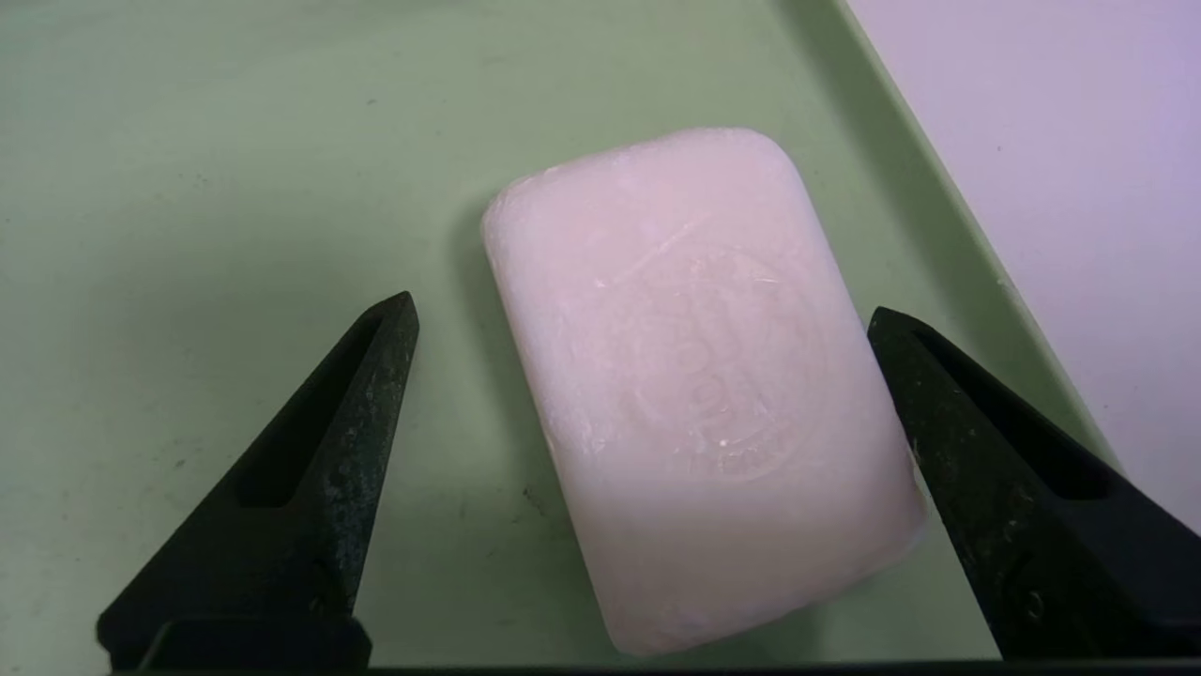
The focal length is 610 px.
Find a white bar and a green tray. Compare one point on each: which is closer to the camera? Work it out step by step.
White bar: at (699, 385), depth ≈ 9.9 cm
Green tray: at (188, 188), depth ≈ 12.4 cm
Depths: 9.9 < 12.4
Answer: white bar
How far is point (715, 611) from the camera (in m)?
0.094
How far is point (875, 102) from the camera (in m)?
0.138
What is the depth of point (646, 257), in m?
0.101
